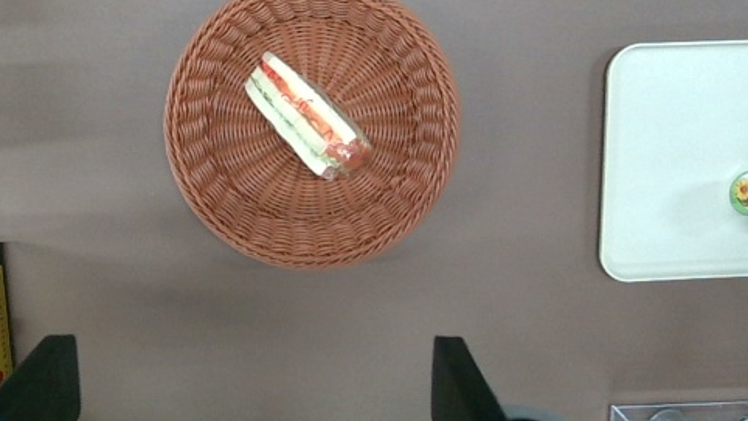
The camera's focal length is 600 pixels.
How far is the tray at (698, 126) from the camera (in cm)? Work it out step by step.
Physical size ~ 25.4 cm
Edges: (698, 42), (698, 277)
Apparent size = 277 - 42 = 235 px
Depth = focal length * physical size / apparent size = 600 * 25.4 / 235 = 64.9 cm
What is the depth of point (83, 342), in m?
0.669
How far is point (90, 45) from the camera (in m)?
0.610
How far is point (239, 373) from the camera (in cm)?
66.5
